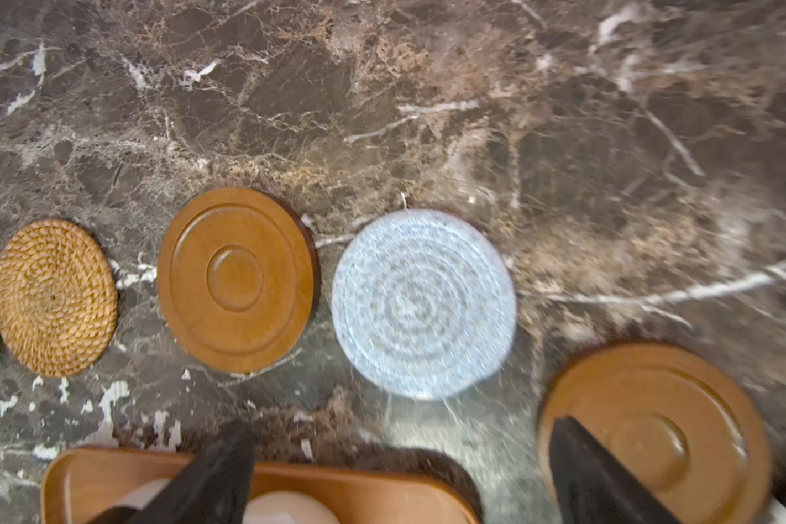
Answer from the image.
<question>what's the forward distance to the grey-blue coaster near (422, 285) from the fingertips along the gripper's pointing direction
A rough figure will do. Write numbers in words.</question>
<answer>twelve centimetres</answer>
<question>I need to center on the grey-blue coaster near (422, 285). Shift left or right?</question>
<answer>right</answer>
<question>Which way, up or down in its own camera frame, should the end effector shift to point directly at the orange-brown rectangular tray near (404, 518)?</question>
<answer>down</answer>
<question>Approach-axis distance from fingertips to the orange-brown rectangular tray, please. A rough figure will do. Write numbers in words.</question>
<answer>seven centimetres</answer>
